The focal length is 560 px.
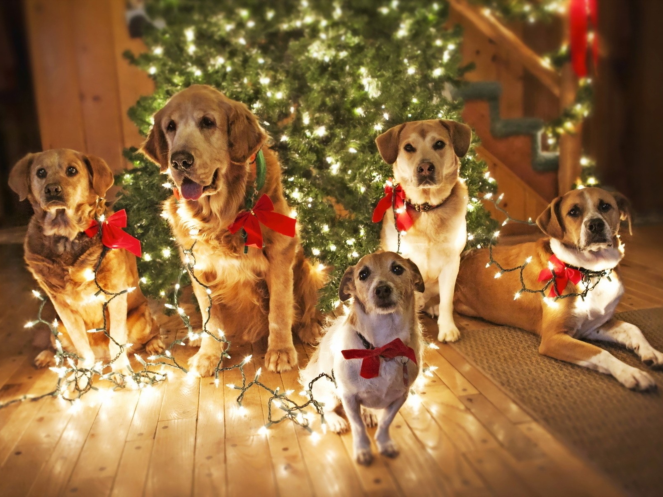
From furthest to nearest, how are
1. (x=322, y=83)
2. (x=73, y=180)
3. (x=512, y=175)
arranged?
(x=512, y=175), (x=322, y=83), (x=73, y=180)

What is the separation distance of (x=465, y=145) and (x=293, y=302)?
3.72ft

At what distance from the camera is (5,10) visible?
2.79m

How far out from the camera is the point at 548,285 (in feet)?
8.51

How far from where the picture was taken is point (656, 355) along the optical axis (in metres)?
2.35

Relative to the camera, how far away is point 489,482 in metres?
1.64

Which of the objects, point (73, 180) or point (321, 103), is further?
point (321, 103)

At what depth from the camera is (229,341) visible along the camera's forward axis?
2890mm

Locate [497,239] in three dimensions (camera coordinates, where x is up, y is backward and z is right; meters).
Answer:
(0.05, -3.41, 1.02)

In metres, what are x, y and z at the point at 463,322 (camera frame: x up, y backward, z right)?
(-0.41, -3.10, 0.73)

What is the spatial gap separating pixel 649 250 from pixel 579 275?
2.35 m

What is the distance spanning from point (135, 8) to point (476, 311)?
110 inches

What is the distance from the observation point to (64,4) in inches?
140

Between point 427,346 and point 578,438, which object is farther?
point 427,346

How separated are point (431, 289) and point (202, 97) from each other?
162cm

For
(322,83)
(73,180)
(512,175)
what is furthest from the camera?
(512,175)

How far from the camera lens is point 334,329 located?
2.08 meters

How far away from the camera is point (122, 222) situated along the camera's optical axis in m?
2.49

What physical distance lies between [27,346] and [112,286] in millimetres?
968

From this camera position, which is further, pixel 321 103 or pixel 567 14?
pixel 567 14

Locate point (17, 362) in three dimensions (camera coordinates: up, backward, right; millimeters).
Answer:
(-581, -2846, -1596)

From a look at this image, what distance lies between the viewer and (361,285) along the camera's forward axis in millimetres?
1887

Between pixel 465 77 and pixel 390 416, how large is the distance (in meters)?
3.70
